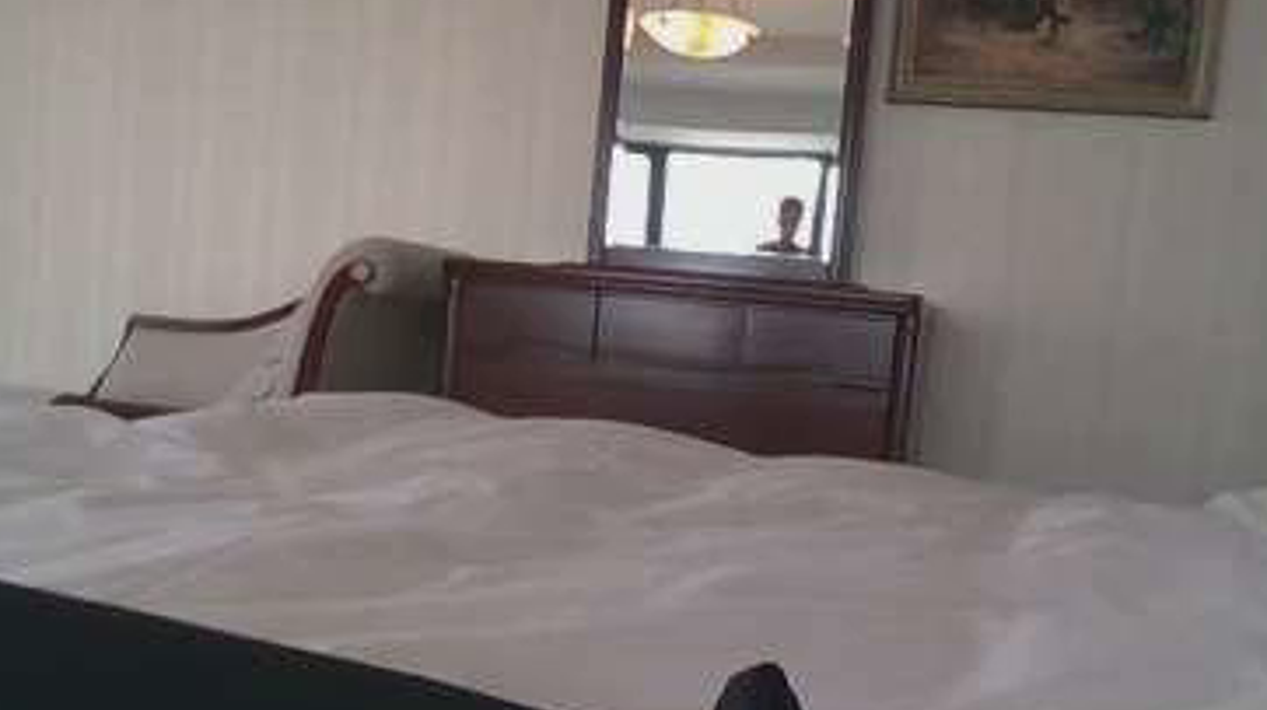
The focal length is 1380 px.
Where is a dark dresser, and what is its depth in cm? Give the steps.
Location: (743, 361)
Endpoints: (451, 342), (915, 376)
Span in the image = sqrt((915 - 451)^2 + (376 - 342)^2) = 465 px
Real span: about 111.7 cm
Depth = focal length * real span / span in the image = 1380 * 111.7 / 465 = 331.5 cm
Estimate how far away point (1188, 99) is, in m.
3.327
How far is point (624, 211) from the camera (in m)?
3.650
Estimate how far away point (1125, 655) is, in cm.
68.0
